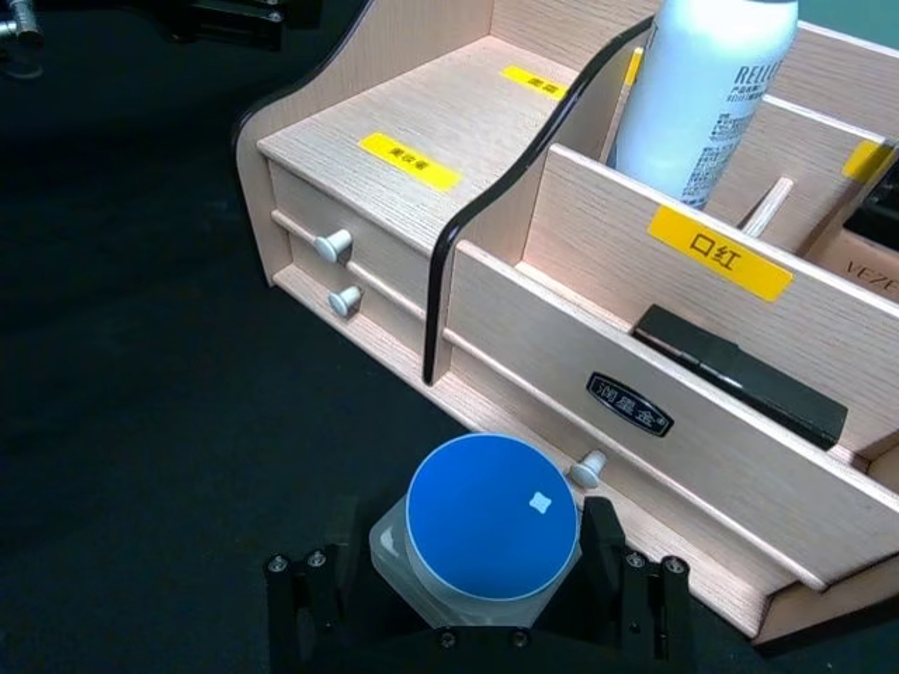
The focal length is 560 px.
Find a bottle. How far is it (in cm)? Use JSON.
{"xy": [717, 52], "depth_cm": 17.0}
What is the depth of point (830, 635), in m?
0.165
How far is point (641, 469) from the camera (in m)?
0.199
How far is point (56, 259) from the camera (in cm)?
30.1
